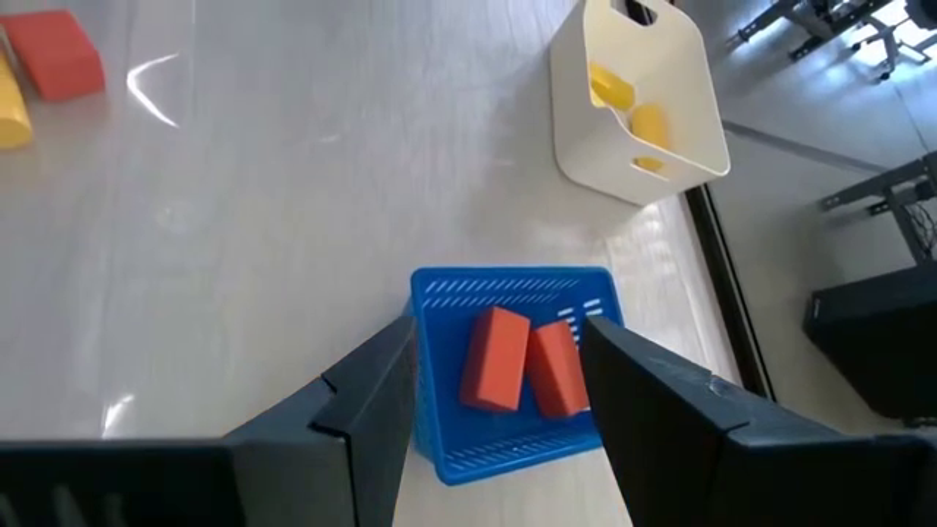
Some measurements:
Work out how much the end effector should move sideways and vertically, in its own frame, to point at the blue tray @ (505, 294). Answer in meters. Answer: 0.016 to the right and 0.081 down
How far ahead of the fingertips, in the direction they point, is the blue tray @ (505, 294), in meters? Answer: 0.199
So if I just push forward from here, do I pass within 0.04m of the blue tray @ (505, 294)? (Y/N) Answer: N.
